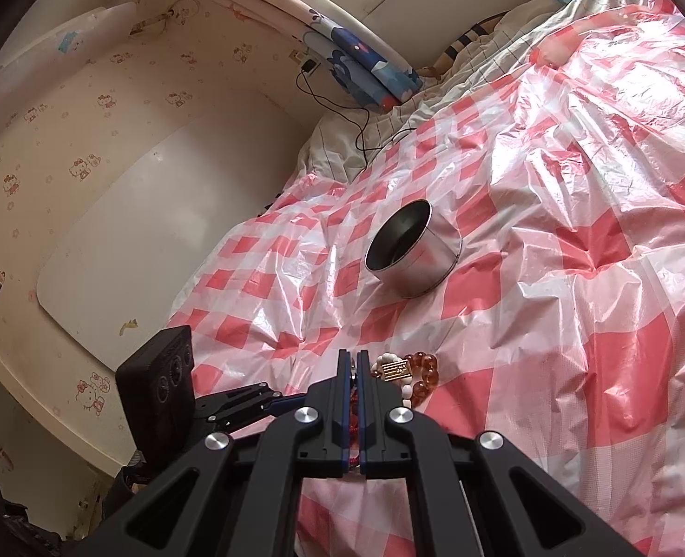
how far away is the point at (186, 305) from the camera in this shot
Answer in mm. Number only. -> 554
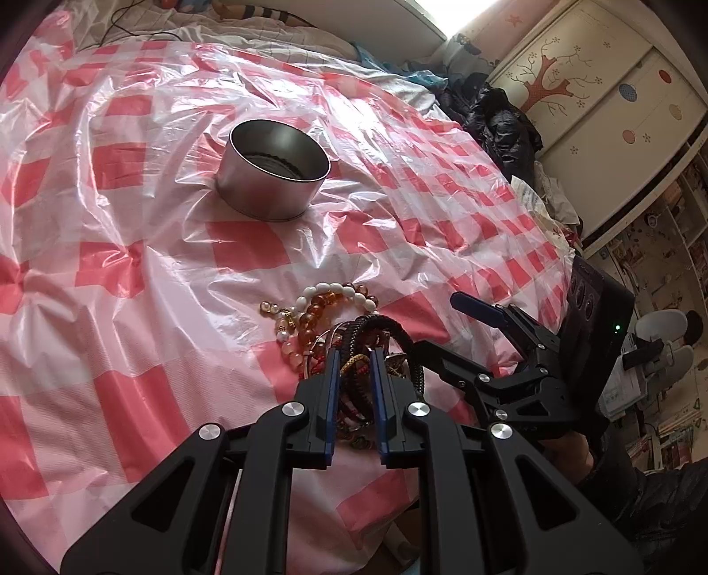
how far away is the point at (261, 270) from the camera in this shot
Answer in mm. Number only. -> 187
